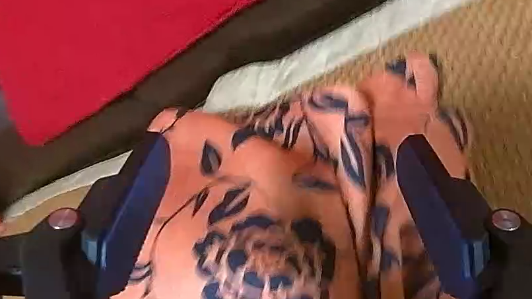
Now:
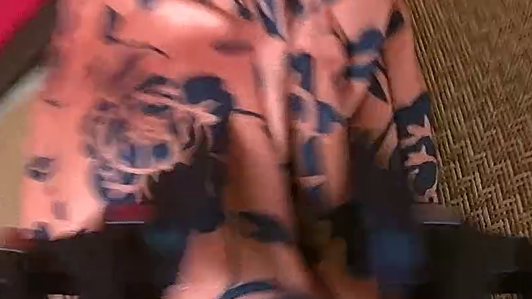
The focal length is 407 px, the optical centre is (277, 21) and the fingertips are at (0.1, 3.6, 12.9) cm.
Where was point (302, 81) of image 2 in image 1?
[376, 228]
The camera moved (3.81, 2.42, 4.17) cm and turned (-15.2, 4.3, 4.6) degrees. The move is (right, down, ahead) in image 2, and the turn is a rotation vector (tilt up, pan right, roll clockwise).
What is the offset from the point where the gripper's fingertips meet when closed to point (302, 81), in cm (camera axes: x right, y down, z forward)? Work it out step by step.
In image 1: (376, 228)
Lens distortion: too large to triangulate
Depth by eye ~ 12.4 cm
Right of the camera = (x - centre x) * depth / focal length = (302 - 277) * 12.4 / 407 = 0.8 cm
Down from the camera = (y - centre y) * depth / focal length = (81 - 21) * 12.4 / 407 = 1.8 cm
Offset = (right, down, depth) - fingertips = (0.8, 1.8, 12.4) - (0.1, 3.6, 12.9) = (0.7, -1.8, -0.5) cm
Between the fingers? no
